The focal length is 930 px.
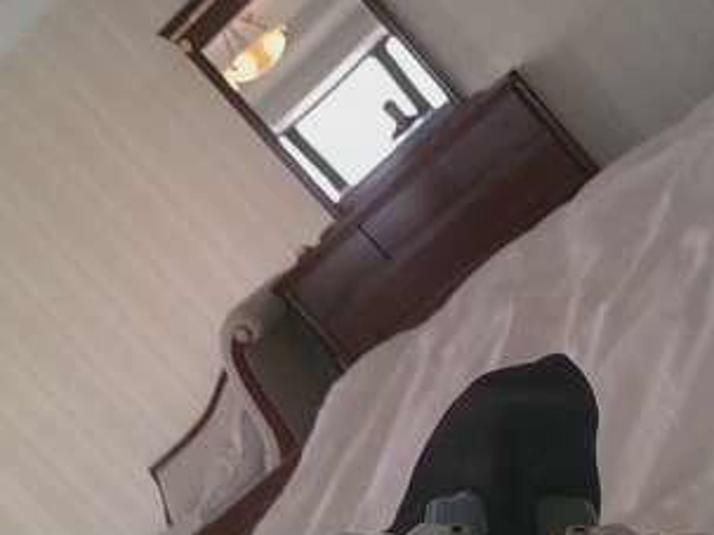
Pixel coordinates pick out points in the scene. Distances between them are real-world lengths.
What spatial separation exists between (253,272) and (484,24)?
135.4 cm

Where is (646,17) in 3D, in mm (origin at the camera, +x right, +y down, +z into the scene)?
(1073, -925, 3352)

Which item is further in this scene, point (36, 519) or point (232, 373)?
point (36, 519)

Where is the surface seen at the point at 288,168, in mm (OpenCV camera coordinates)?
(-259, -385, 3702)

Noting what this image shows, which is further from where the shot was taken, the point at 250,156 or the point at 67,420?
the point at 67,420

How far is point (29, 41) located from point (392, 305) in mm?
1826

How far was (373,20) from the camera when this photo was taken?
11.562 ft

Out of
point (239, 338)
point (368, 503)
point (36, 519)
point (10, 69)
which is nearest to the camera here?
point (368, 503)

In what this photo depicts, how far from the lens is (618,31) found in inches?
133.20

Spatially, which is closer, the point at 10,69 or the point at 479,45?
the point at 479,45

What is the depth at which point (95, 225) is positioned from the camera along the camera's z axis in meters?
3.950

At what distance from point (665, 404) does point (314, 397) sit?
2.868 m

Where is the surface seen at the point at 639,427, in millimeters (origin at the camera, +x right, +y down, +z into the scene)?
(196, 111, 619)

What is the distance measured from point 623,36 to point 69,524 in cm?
318.3

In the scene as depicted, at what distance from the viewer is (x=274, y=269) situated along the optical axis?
12.607 feet

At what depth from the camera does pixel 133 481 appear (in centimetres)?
418.4

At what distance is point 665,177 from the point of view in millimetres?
1247

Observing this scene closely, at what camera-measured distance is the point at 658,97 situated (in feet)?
11.171

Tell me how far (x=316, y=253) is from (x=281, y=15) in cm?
95.9

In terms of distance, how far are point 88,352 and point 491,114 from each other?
2081mm

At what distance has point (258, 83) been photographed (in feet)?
12.011

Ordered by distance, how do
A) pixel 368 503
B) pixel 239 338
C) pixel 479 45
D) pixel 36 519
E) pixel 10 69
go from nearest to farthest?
pixel 368 503, pixel 239 338, pixel 479 45, pixel 10 69, pixel 36 519

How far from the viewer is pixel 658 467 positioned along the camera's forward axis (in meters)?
0.559
